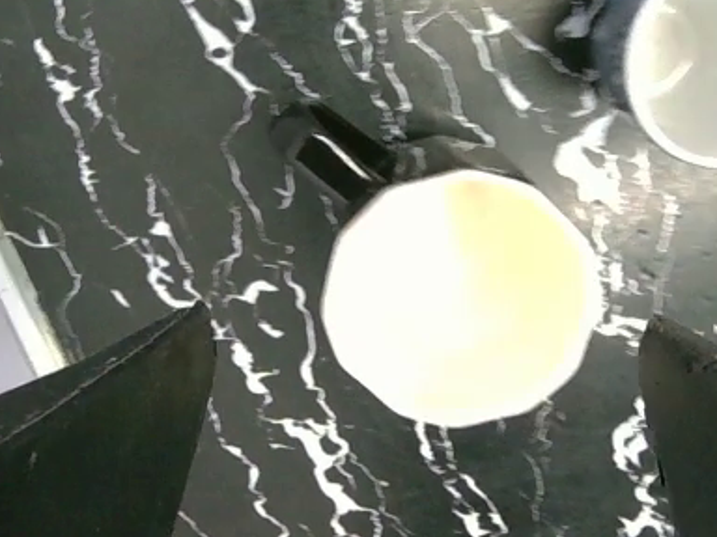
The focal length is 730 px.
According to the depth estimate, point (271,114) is 31.5 centimeters from the camera.
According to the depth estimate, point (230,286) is 34.3 centimeters from the camera.
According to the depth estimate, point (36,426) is 9.0 centimeters from the camera.
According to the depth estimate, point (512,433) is 36.7 centimeters from the camera.
